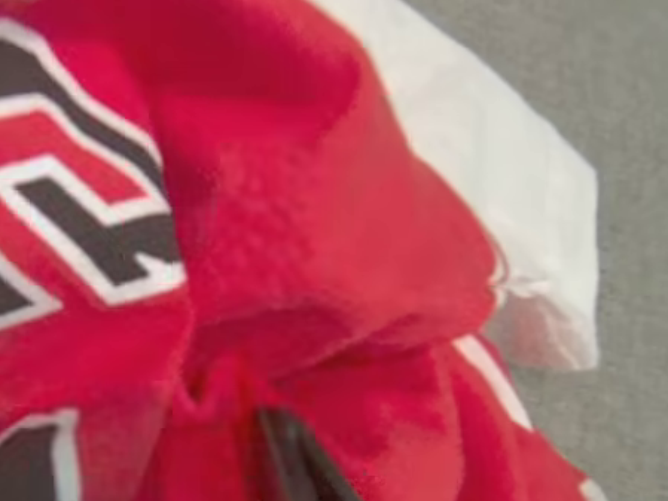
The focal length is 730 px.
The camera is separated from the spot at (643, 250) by 21.9cm.
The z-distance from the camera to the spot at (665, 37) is 26.1cm.
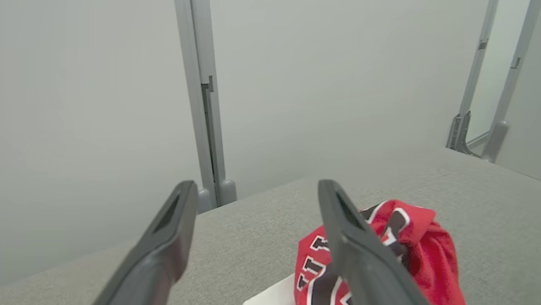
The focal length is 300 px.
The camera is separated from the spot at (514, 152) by 107.1cm.
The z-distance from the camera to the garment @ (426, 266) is 17.7cm.
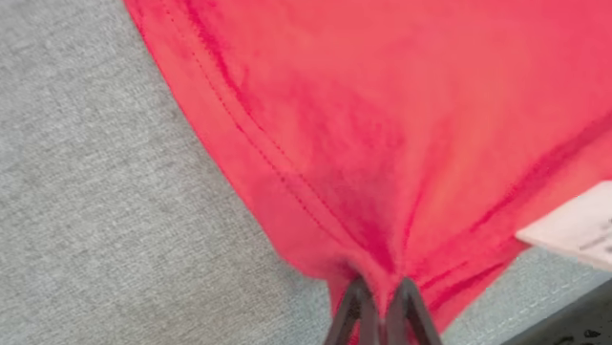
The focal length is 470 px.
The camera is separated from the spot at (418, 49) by 17.4cm.
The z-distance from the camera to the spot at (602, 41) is 17.7cm.
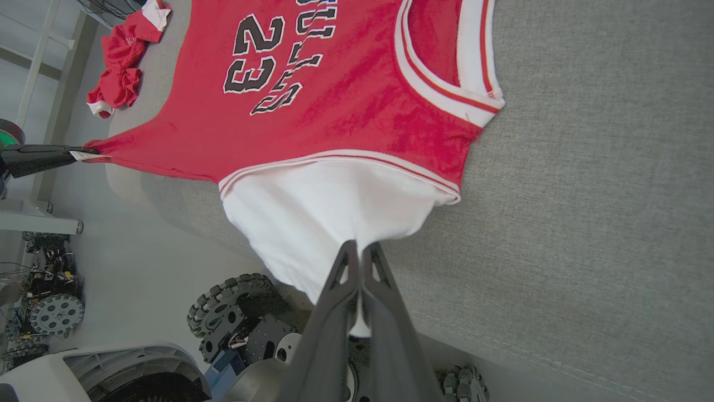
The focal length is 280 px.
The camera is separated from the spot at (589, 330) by 15.7cm.
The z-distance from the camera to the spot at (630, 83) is 16.4cm.
